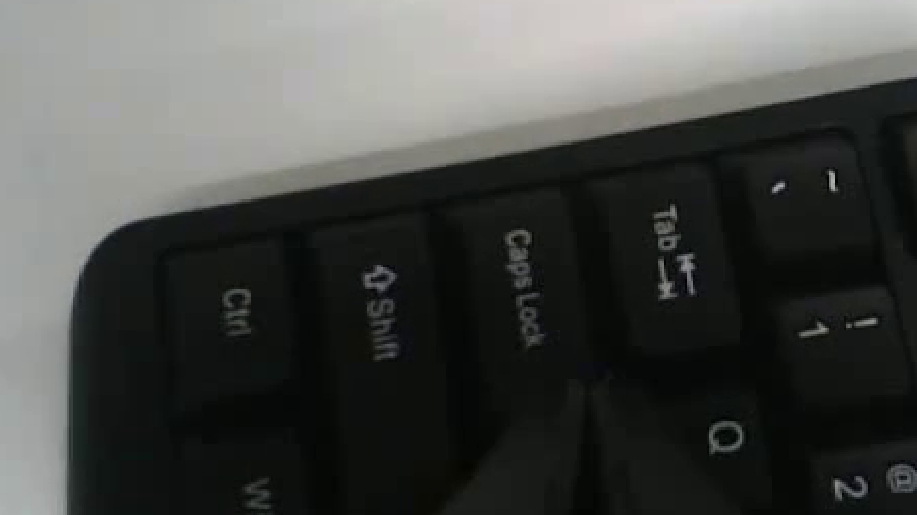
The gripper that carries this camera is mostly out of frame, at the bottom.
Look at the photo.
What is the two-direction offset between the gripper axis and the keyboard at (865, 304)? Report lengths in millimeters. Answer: Right: 35 mm and up: 20 mm.
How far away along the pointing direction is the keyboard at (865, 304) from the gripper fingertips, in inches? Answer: 0.5 in.
